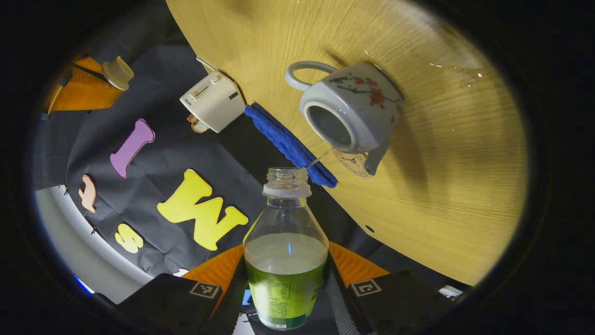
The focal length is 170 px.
Quick sanity check: the bottle at pixel <286, 255> more than 0.14 metres out from the camera?
Answer: no
Give me the range from the camera to pixel <219, 284>. Give it in m.
Answer: 0.068
What distance is pixel <156, 110> from the camera at (m)?
Answer: 0.432
Checking: how far is pixel <310, 240> from my camera right now (m)?
Answer: 0.100
Could you tell me how far apart the bottle at pixel <286, 255> and pixel <219, 284> really are (m)?
Answer: 0.047
what is distance of pixel <209, 78> to the camera
Give it in m.
Answer: 0.346
Quick one: depth of pixel <179, 252> (m)?
Answer: 0.535
